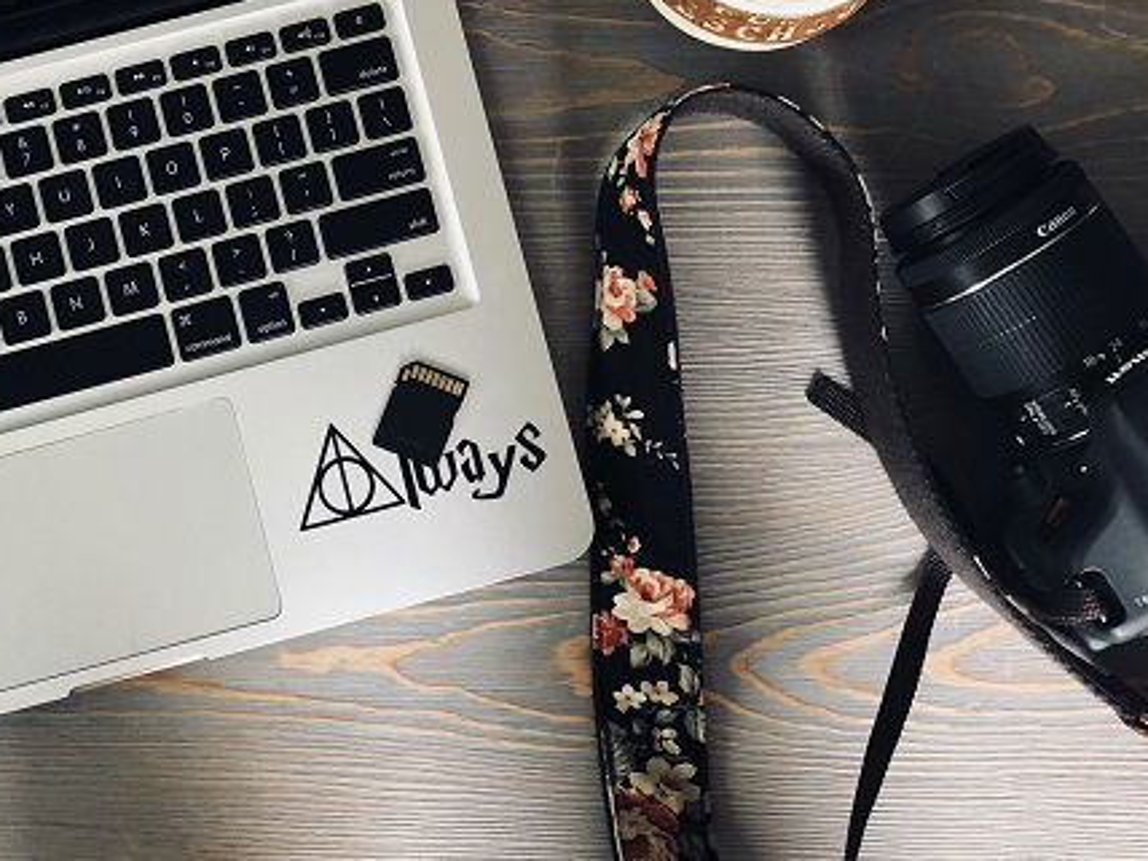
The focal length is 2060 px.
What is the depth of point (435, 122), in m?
0.705
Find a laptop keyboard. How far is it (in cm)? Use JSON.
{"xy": [30, 248], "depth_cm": 69.8}
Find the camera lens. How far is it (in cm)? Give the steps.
Pixel: (1023, 269)
Endpoints: (929, 186), (1117, 352)
Apparent size = √((1117 - 929)² + (352 - 186)²) = 251 px
Physical size ≈ 8.2 cm
Depth = focal length × physical size / apparent size = 2060 × 8.2 / 251 = 67.3 cm
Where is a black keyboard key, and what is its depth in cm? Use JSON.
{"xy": [38, 374], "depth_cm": 69.5}
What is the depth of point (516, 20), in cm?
73.4
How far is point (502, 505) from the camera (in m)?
0.695
